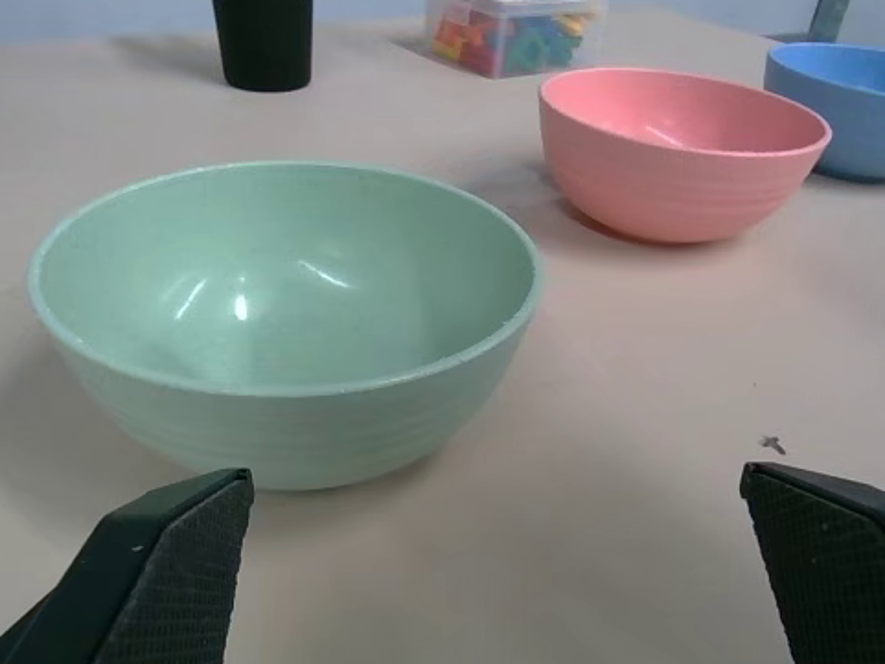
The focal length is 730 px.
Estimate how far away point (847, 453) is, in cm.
24.0
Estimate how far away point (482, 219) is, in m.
0.236
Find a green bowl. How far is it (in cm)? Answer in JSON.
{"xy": [286, 315], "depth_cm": 26.5}
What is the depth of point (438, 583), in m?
0.188
